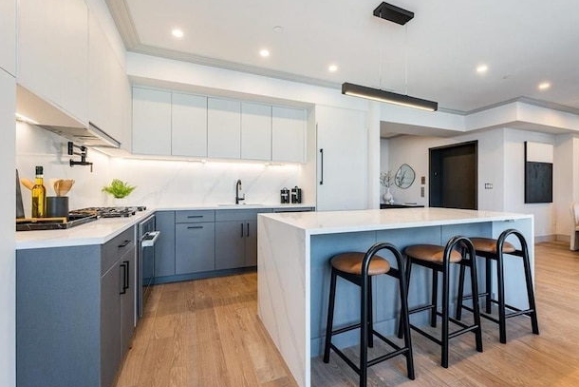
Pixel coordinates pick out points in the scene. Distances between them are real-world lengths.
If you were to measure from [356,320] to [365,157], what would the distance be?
9.11 feet

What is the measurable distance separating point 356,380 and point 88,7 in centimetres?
303

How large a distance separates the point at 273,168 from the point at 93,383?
3358 millimetres

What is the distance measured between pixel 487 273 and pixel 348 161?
223cm

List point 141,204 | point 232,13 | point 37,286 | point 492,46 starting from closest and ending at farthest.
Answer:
point 37,286
point 232,13
point 492,46
point 141,204

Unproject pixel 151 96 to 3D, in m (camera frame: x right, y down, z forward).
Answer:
(-1.71, -1.20, 3.32)

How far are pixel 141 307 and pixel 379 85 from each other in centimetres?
399

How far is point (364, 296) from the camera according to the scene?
149 cm

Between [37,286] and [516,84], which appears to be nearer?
[37,286]

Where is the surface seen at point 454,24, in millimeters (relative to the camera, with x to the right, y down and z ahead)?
(1541, -1582, 2517)

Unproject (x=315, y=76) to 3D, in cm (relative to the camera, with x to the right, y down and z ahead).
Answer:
(36, -159, 366)

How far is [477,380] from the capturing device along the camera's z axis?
1.61 m

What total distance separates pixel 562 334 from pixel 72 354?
3.26 metres

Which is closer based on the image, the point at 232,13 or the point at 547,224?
the point at 232,13

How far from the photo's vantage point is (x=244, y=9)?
7.67ft

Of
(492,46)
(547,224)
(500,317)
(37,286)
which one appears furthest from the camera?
(547,224)

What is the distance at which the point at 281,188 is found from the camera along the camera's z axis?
4.35 meters

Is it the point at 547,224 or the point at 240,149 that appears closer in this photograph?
the point at 240,149

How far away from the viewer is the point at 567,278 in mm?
3401

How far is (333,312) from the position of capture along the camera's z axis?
5.92ft

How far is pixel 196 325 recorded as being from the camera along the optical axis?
7.35 ft

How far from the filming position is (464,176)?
5.91 meters

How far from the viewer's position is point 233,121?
12.2ft
